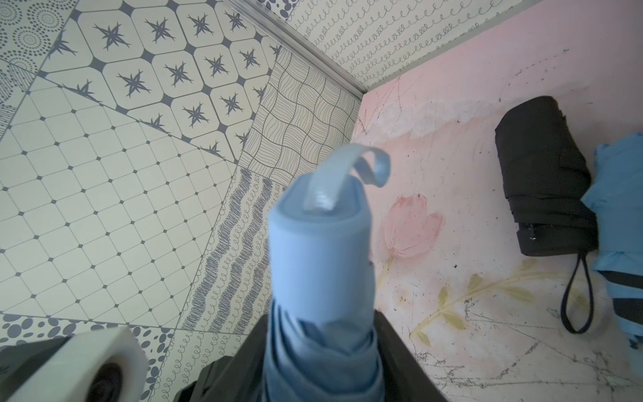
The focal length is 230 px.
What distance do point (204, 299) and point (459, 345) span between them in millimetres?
488

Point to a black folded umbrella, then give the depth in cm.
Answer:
[542,174], 22.2 cm

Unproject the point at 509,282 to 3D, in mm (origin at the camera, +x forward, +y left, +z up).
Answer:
(252, -215, -90)

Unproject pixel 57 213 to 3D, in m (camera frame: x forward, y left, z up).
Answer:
(0.386, 0.449, -0.028)

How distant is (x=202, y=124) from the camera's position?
1.623 feet

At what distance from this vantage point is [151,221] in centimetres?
45.2

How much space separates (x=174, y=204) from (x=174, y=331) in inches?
9.95

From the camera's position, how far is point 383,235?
424mm

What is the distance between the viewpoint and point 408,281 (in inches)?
13.91

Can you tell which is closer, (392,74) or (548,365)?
(548,365)

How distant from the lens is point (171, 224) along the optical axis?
469 mm

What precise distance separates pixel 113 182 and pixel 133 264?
152mm

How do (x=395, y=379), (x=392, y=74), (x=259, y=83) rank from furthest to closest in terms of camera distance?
(x=392, y=74), (x=259, y=83), (x=395, y=379)

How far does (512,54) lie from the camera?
33.0cm

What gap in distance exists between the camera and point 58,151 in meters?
0.384

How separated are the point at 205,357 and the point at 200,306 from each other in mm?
112

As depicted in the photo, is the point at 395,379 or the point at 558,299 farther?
the point at 558,299

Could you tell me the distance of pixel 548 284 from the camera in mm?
227
